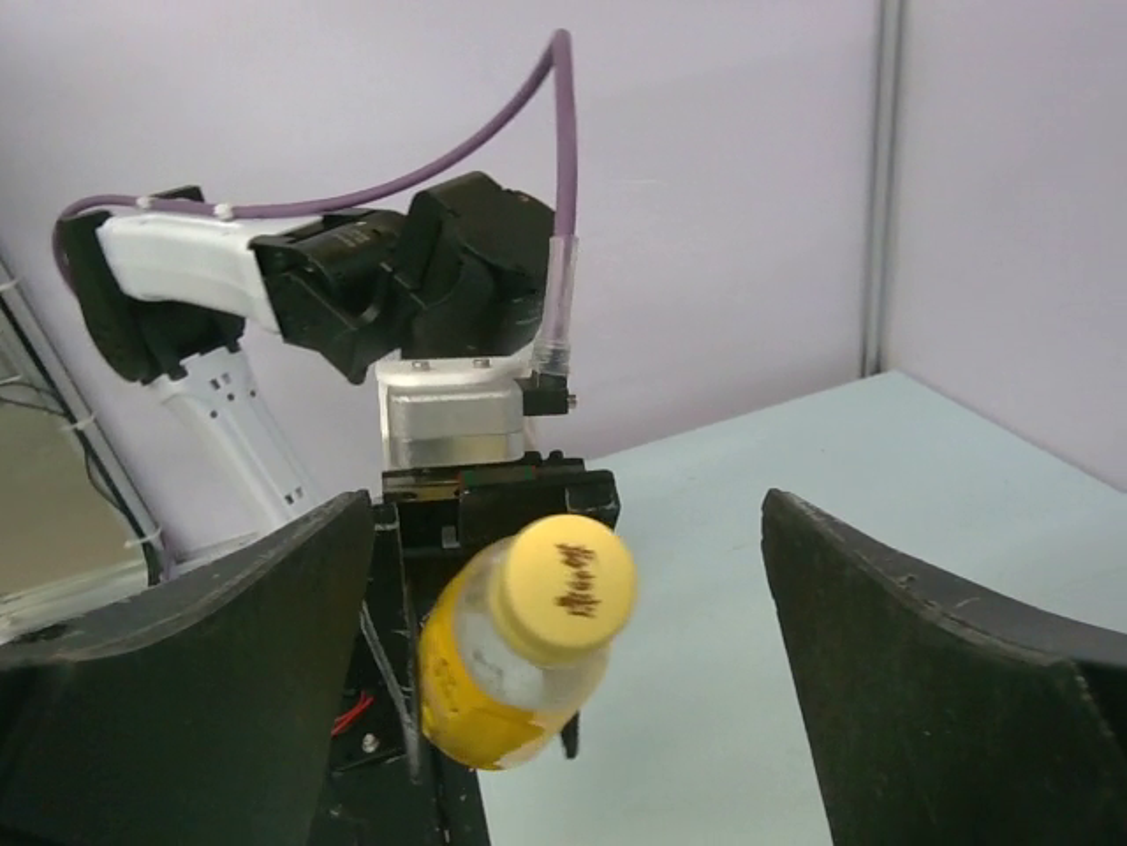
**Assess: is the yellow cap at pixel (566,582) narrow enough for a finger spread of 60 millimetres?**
Yes.

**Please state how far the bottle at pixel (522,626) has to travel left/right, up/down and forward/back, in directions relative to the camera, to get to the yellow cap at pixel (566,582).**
9 millimetres right, 8 millimetres up, 5 millimetres forward.

